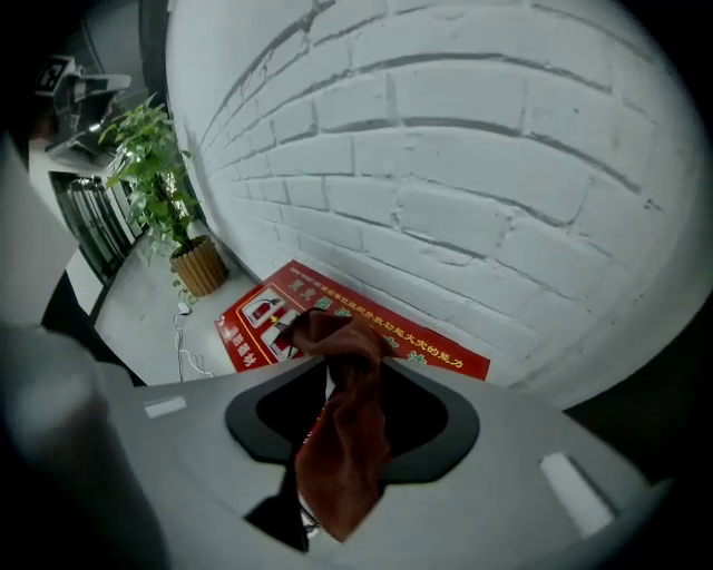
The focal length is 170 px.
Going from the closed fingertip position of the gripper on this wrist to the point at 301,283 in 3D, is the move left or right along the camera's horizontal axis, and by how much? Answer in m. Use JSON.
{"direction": "left", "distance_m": 0.086}

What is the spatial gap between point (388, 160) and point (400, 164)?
0.050ft

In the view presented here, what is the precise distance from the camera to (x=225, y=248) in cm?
142.9

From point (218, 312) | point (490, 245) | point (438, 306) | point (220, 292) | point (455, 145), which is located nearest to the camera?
point (455, 145)

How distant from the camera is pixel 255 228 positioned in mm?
555

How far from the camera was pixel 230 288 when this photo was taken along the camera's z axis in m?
1.093

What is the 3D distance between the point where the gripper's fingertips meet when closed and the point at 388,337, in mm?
89

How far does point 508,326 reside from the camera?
0.559 ft

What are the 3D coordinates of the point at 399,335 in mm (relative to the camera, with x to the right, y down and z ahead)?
(48, 62, 184)

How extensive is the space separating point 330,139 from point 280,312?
251mm

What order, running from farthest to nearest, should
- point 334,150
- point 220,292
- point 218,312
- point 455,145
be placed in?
point 220,292 > point 218,312 > point 334,150 > point 455,145

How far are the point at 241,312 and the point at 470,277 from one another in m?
0.333

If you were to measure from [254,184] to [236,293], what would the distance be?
96.7 centimetres

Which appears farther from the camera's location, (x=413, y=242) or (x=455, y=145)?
(x=413, y=242)

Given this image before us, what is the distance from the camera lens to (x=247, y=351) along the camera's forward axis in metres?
0.188

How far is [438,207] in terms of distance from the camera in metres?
0.158

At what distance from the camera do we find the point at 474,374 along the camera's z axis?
0.459 feet

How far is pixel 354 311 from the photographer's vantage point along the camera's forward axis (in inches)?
8.52

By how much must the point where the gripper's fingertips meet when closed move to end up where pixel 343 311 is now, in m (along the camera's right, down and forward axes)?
(-0.011, -0.014, 0.112)

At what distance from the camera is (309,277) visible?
0.912 ft

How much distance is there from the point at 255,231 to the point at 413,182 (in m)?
0.616

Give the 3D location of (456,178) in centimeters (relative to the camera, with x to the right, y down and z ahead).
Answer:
(9.2, -9.7, 13.0)

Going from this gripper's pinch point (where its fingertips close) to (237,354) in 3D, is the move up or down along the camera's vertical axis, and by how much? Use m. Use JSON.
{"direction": "down", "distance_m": 0.044}

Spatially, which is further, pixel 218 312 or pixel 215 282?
pixel 215 282

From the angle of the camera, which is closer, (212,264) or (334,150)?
(334,150)

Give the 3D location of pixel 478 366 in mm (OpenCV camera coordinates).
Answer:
(128, 90, 144)

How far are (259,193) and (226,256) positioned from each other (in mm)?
1459
